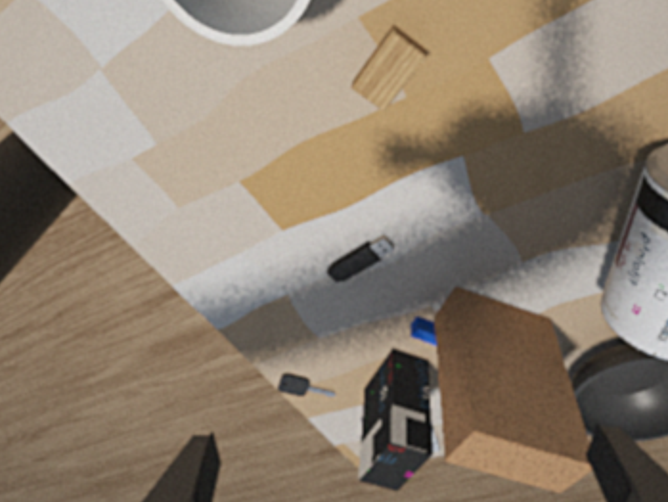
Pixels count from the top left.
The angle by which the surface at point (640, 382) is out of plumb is 89 degrees.
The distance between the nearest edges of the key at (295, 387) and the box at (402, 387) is 27 millimeters.
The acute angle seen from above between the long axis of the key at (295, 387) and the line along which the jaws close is 18 degrees.
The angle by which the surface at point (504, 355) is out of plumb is 0 degrees.
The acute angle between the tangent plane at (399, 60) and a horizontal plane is 0 degrees.
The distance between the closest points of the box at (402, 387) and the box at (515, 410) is 47 millimeters.
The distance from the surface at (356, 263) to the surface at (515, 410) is 136 millimeters.
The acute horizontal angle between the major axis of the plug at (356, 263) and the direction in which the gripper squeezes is 38 degrees.
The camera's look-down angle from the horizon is 50 degrees.
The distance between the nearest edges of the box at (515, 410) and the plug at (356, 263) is 57 millimeters.
